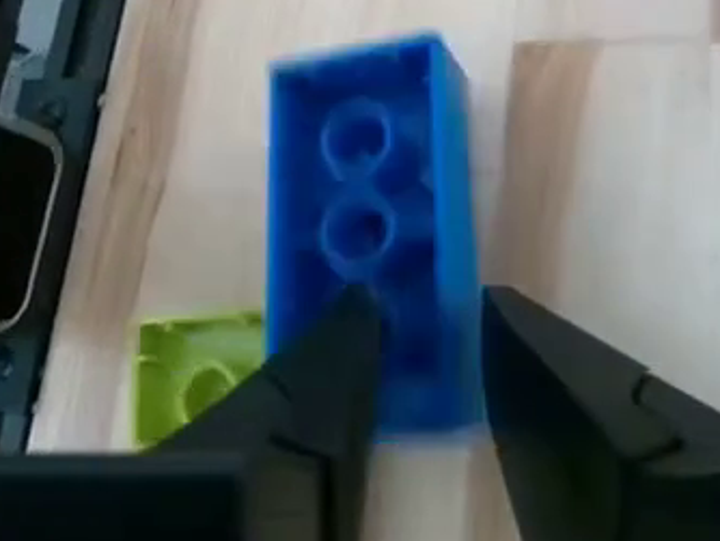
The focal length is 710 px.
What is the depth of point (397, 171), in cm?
11.5
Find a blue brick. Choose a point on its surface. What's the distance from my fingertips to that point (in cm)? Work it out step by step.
Where the fingertips would meet: pixel (434, 312), depth ~ 10.9 cm
Blue brick: pixel (371, 218), depth ~ 11.5 cm
Forward = object depth - fingertip depth = 11.5 - 10.9 = 0.6 cm
Right of the fingertips ~ -1.0 cm
Down from the fingertips ~ -1.4 cm
Total distance = sqrt(forward**2 + right**2 + down**2) = sqrt(0.6**2 + (-1.0)**2 + (-1.4)**2) = 1.8 cm
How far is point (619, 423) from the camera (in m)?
0.064
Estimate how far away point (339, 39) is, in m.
0.148
